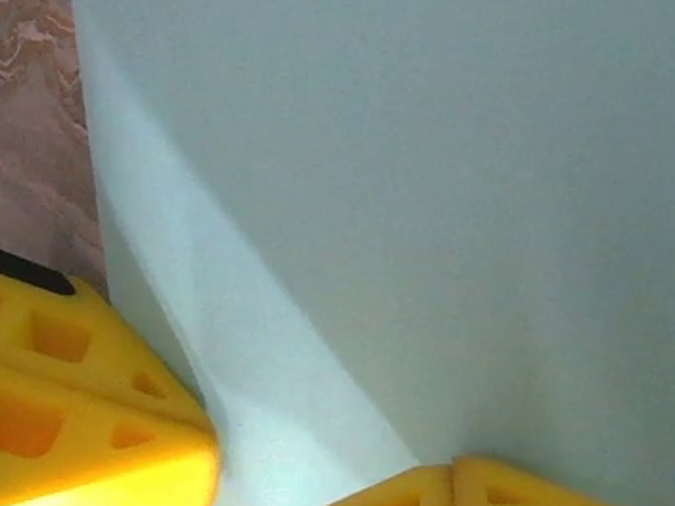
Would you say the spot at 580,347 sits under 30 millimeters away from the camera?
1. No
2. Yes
1. No

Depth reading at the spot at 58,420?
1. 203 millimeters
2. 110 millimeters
2. 110 millimeters

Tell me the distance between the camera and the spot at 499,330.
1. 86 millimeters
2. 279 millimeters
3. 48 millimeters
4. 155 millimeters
1. 86 millimeters

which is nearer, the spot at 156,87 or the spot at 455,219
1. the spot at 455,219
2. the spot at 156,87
1. the spot at 455,219

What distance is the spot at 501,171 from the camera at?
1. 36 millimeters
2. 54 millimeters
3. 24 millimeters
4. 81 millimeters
4. 81 millimeters

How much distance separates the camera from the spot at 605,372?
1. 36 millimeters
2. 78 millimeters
2. 78 millimeters

